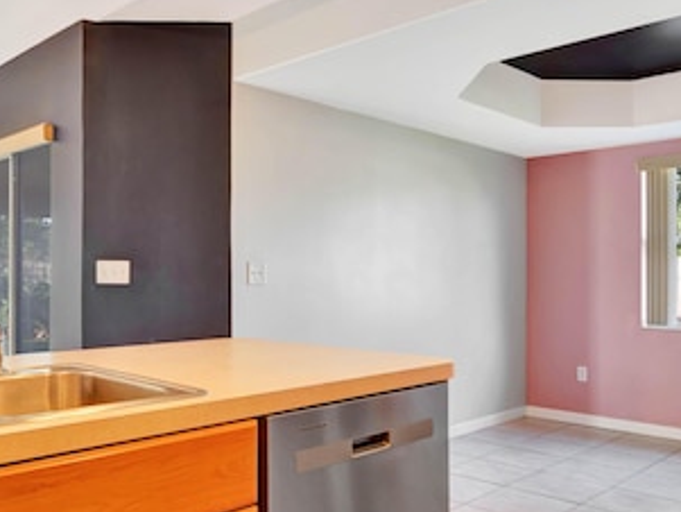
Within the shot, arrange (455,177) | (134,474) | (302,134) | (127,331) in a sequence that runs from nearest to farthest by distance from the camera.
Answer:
(134,474), (127,331), (302,134), (455,177)

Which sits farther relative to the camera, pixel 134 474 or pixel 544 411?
pixel 544 411

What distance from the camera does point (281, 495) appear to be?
4.00 ft

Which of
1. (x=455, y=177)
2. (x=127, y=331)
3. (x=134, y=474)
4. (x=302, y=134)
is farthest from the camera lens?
(x=455, y=177)

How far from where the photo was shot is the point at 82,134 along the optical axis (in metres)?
2.91

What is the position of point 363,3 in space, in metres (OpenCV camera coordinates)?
(0.08, -1.05, 2.72)

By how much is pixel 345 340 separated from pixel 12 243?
2.00 meters

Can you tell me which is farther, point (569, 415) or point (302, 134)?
point (569, 415)

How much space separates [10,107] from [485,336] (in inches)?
140

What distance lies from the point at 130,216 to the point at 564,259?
11.7 ft

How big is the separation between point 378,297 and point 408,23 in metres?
1.80

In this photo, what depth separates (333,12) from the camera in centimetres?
281

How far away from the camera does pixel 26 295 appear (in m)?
3.41

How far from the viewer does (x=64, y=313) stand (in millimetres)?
3008

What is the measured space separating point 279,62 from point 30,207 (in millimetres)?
1613

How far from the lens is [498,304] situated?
503 cm

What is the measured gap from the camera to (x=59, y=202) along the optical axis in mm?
3052

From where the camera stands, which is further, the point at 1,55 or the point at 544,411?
the point at 544,411

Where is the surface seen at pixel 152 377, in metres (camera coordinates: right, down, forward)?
(-0.42, 0.27, 1.37)

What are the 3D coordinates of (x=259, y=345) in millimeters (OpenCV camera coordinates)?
(-269, 293, 2042)

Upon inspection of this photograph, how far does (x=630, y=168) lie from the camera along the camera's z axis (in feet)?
16.0

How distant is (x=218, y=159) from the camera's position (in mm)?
3113

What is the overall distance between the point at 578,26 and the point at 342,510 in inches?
86.5
